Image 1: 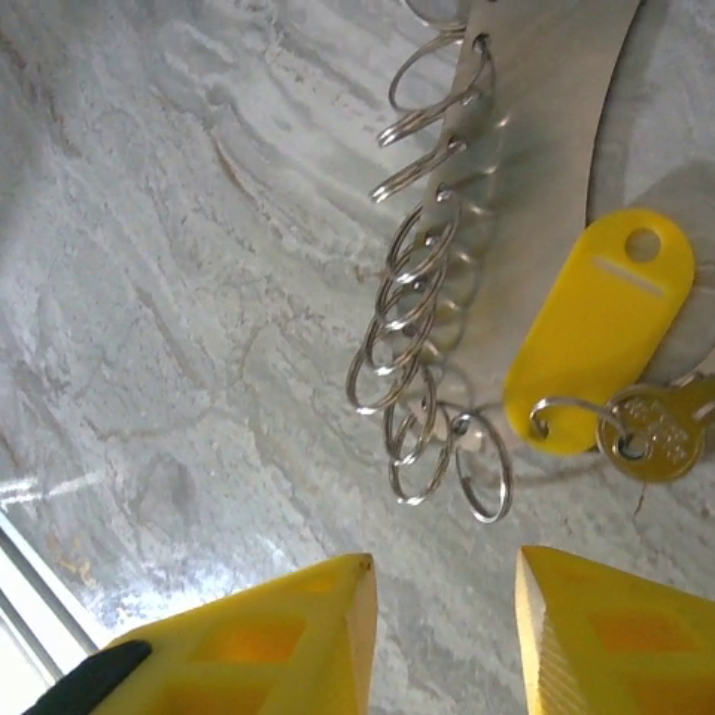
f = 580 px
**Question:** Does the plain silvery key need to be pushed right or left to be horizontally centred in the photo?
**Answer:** left

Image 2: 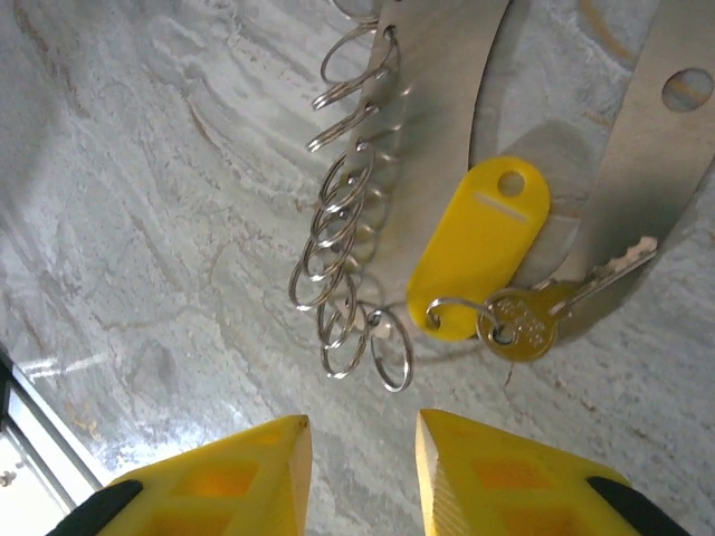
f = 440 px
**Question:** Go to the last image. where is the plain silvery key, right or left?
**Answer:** right

